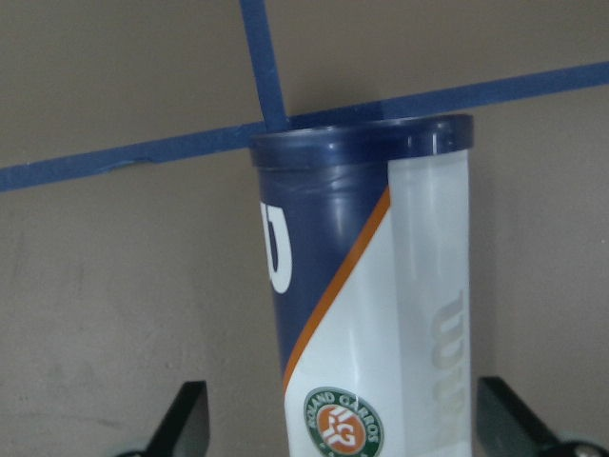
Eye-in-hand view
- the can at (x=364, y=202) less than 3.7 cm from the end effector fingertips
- No
